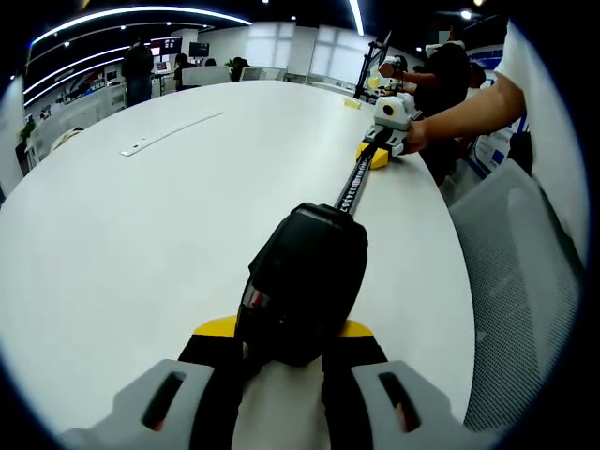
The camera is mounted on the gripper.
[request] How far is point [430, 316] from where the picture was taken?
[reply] Maybe 145 mm.
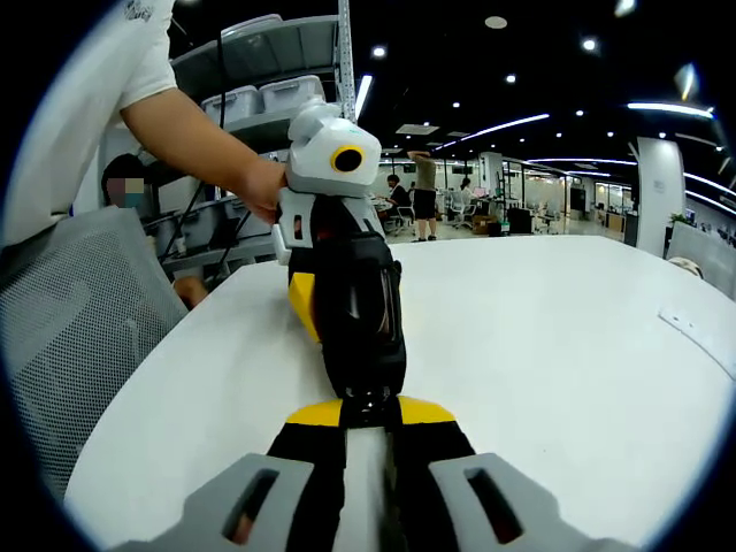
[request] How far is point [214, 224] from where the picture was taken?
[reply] Maybe 1078 mm.
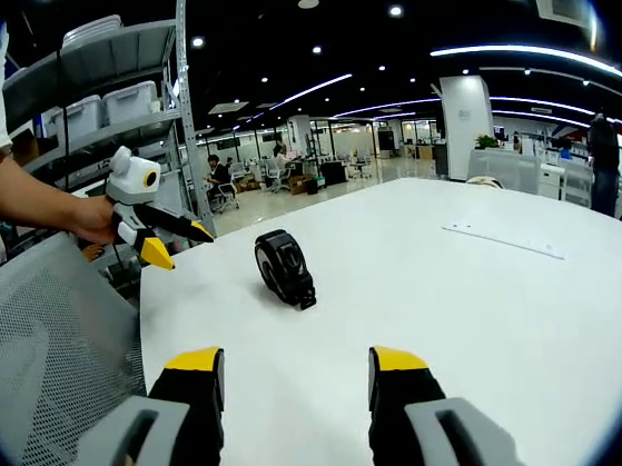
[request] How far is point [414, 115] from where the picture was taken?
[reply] Maybe 5027 mm.
